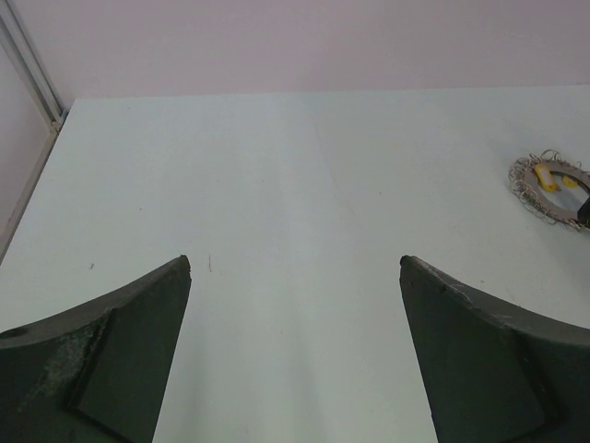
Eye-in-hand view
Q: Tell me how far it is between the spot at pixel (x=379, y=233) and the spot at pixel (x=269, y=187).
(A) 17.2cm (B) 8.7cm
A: (A)
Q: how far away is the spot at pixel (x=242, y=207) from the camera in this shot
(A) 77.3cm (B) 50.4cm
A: (B)
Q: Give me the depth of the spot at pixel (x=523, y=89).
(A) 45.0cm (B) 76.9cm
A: (B)
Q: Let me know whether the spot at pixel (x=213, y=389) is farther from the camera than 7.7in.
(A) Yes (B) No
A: (A)
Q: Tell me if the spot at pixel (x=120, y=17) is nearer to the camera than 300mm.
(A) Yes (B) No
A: (B)
